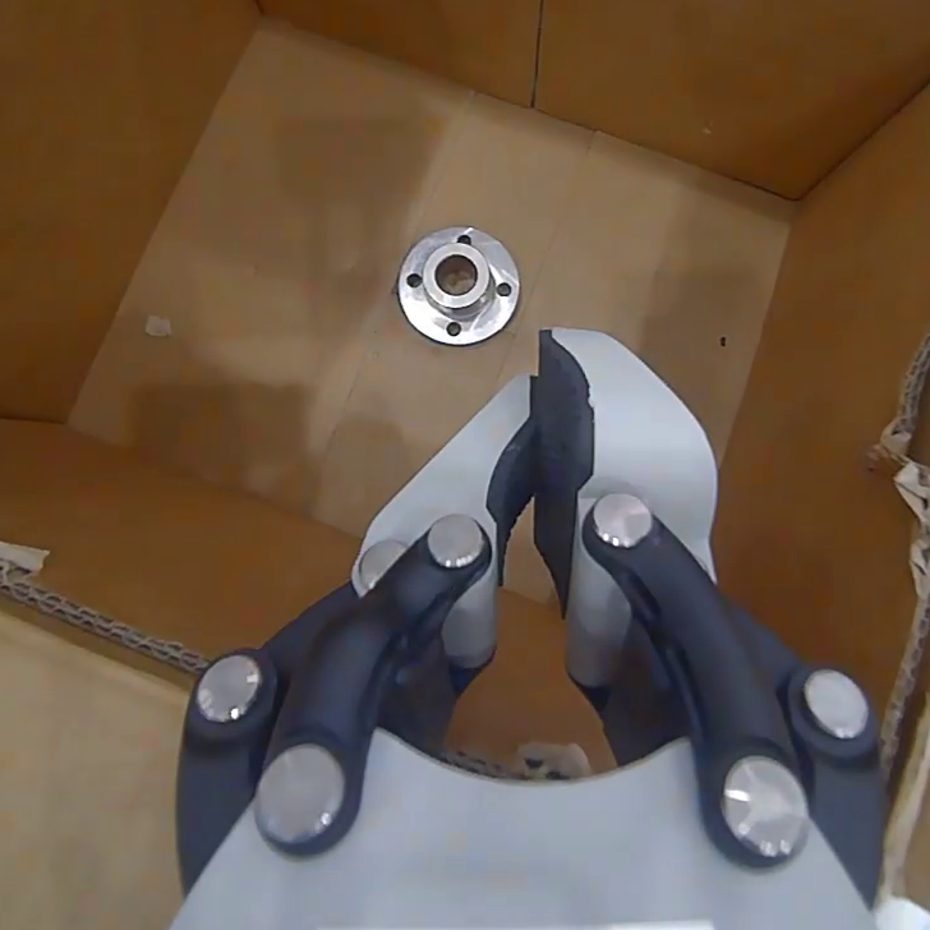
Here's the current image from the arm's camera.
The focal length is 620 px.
For my lab report, what is the width of the small round silver metal flange? Answer: ~56 millimeters
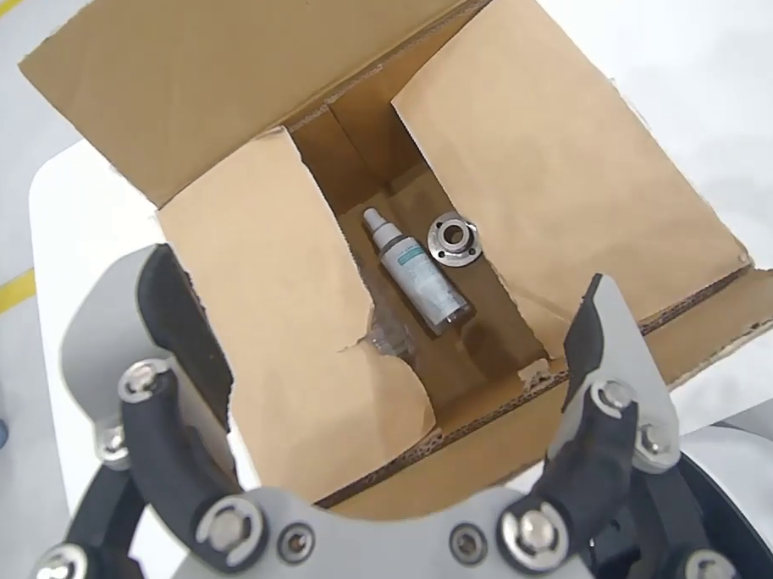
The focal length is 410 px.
For my lab report, what is the width of the spray bottle? Answer: ~40 millimeters
